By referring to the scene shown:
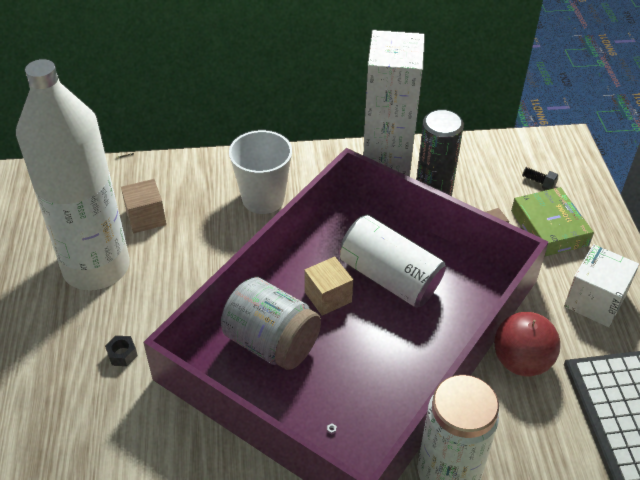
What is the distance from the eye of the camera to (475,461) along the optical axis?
83.7 cm

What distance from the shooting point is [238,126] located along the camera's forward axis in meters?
1.636

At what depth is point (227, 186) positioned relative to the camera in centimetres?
121.8

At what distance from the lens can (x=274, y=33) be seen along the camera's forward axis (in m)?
1.492

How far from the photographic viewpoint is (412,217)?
1.160 meters

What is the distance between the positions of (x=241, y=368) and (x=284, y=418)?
0.085 metres

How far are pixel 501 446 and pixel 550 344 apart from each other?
0.416ft

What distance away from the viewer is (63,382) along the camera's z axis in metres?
0.993

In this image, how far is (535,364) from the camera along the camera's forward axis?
3.151 ft

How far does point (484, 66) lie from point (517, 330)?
761mm

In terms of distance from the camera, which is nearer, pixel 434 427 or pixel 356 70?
pixel 434 427

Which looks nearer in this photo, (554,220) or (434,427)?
(434,427)

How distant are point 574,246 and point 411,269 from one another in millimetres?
254

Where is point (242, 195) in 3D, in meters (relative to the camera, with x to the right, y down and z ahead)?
(-0.106, -0.061, 1.169)

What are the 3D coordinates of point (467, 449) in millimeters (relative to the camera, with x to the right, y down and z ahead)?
(141, 200, 814)

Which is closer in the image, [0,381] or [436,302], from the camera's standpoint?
[0,381]

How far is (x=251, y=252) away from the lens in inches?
41.26

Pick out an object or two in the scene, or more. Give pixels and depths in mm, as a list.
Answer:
- box (601,285): 1020 mm
- nut (120,344): 1021 mm
